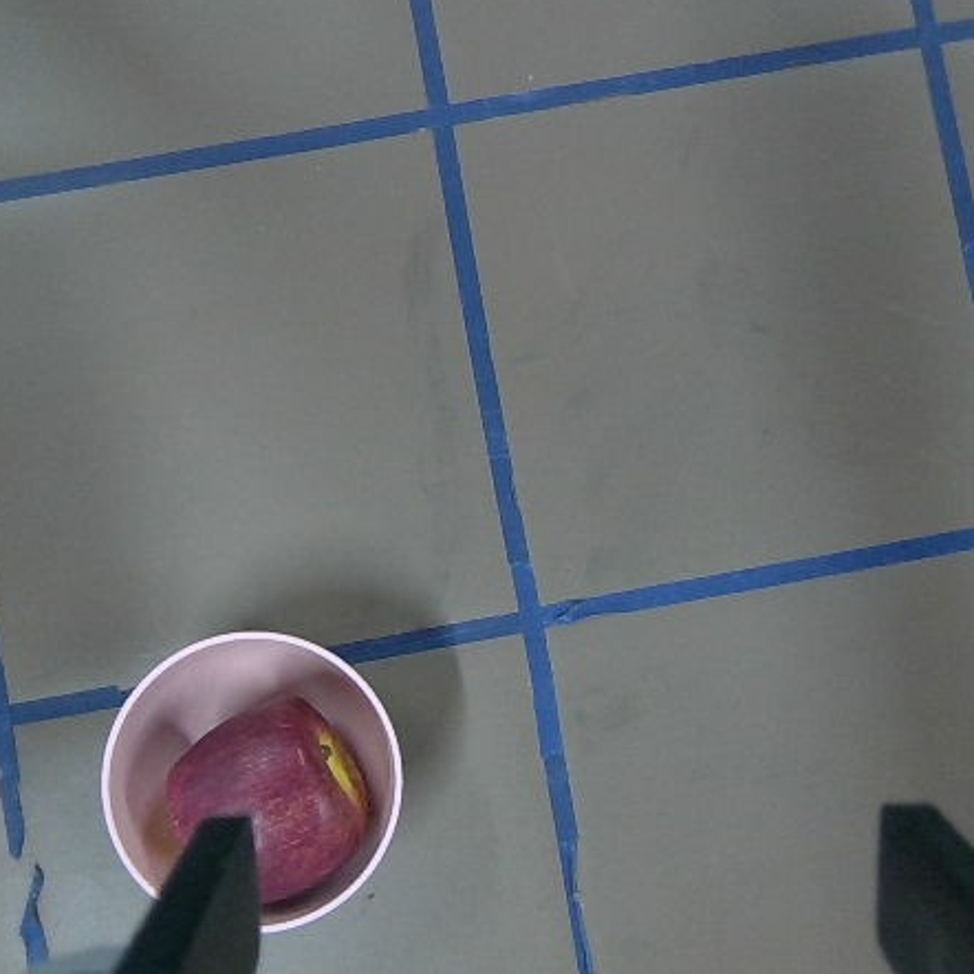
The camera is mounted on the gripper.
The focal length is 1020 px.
Please say distance from gripper finger tip until the bowl seen at (x=219, y=677).
(1) 31 centimeters
(2) 16 centimeters
(1)
Give the depth of the apple seen at (x=276, y=765) relative to the camera.
(1) 25 centimeters
(2) 40 centimeters
(3) 65 centimeters
(2)
Give the horizontal offset in the image from the fingertips to the apple seen at (x=276, y=765).
(1) left 10 centimeters
(2) right 10 centimeters
(1)
